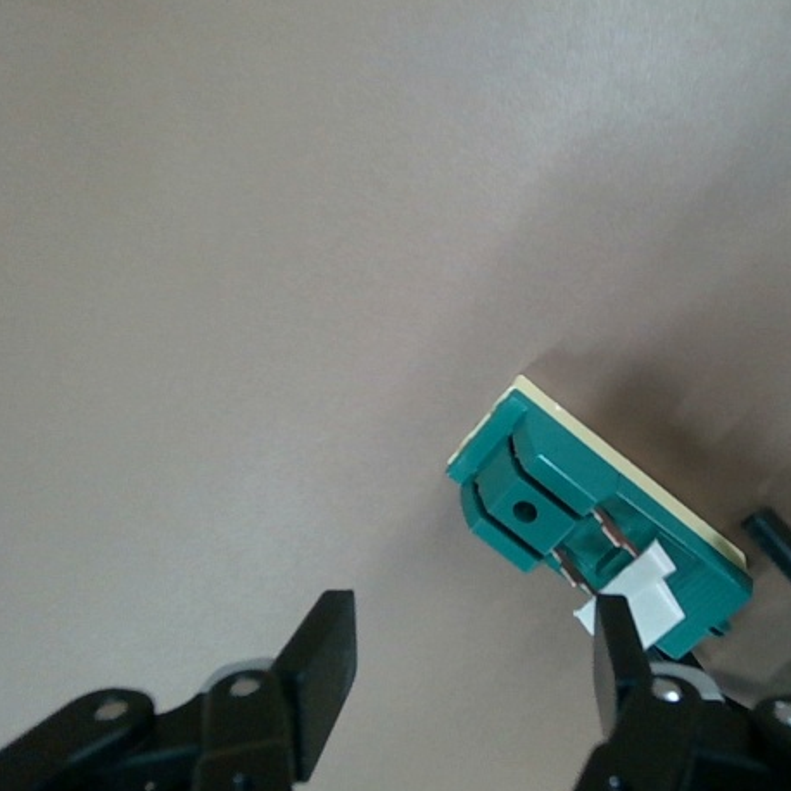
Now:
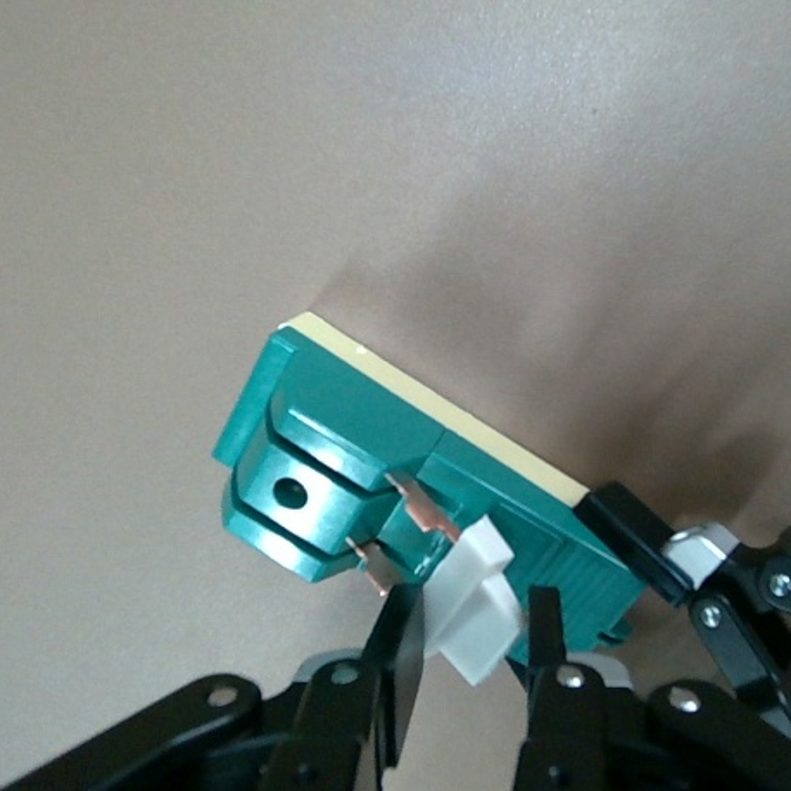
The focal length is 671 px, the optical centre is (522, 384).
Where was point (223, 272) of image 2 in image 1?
[462, 338]
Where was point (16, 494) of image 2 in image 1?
[268, 475]
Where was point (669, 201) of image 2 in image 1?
out of view
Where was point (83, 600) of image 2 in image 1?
[304, 557]
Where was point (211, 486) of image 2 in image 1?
[421, 486]
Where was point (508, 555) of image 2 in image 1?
[673, 568]
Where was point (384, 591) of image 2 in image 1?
[576, 584]
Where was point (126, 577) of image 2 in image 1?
[341, 544]
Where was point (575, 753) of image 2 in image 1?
on the gripper
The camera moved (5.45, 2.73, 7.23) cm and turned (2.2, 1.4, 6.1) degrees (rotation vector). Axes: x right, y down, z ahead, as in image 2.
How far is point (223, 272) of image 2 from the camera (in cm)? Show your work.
Match in image 1: (462, 338)
Lens distortion: small
Without the rotation = (462, 338) rotated by (-2.2, -1.4, -6.1) degrees = (442, 371)
Parallax in x = 442 - 223 = 219 px
Pixels from centre = 442 - 522 = -80 px
Depth = (focal length * move right - pixels from centre * move ahead) / parallax = (671 * 5.45 - (-80) * 7.23) / 219 = (3656.95 - (-578.4)) / 219 = 4235.35 / 219 = 19.3 cm
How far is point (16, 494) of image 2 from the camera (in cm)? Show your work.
Match in image 1: (268, 475)
Lens distortion: small
Without the rotation = (268, 475) rotated by (-2.2, -1.4, -6.1) degrees = (260, 530)
Parallax in x = 260 - 16 = 244 px
Pixels from centre = 260 - 522 = -262 px
Depth = (focal length * move right - pixels from centre * move ahead) / parallax = (671 * 5.45 - (-262) * 7.23) / 244 = (3656.95 - (-1894.26)) / 244 = 5551.21 / 244 = 22.8 cm
